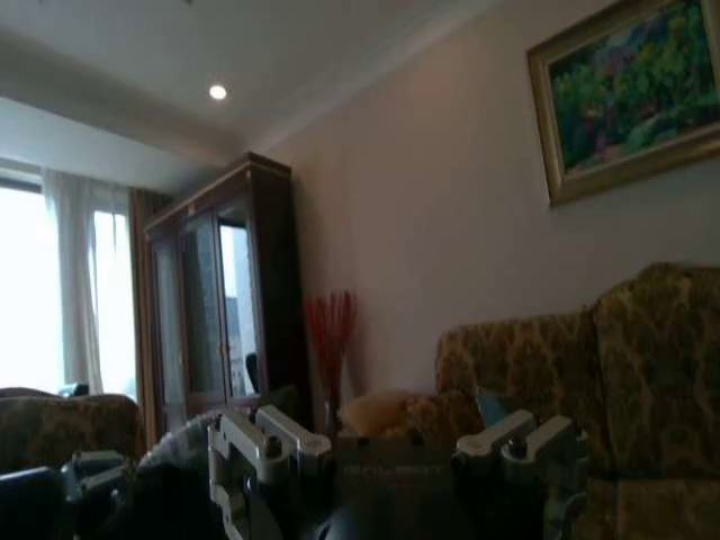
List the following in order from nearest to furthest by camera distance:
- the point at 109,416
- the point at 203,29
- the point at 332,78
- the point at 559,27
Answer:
1. the point at 109,416
2. the point at 559,27
3. the point at 203,29
4. the point at 332,78

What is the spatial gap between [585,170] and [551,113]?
287 millimetres

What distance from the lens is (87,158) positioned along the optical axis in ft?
9.24

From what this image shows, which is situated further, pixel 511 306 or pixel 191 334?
pixel 191 334

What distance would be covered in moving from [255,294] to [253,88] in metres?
1.21

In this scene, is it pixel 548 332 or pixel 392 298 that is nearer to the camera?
pixel 548 332

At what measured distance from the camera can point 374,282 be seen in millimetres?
2517

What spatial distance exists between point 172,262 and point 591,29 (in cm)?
333.6

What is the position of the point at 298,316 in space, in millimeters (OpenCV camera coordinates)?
(-504, 236, 2815)

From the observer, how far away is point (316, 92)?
9.328ft

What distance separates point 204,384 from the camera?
2.93 meters

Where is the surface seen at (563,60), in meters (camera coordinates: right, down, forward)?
(1.034, -0.841, 1.891)

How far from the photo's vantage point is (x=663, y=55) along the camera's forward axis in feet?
5.49

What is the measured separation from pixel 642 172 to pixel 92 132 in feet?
10.90

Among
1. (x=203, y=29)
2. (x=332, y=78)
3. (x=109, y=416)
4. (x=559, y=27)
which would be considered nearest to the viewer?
(x=109, y=416)

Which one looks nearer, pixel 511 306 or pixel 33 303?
pixel 511 306

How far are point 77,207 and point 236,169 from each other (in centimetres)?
169.2

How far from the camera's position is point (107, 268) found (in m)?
3.32

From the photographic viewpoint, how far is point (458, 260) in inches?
86.17

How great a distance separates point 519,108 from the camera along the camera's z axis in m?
2.03

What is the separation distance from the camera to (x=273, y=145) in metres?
3.15

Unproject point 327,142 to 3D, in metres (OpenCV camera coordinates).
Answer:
(-0.278, -0.767, 2.804)

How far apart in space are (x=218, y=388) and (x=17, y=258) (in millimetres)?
1862
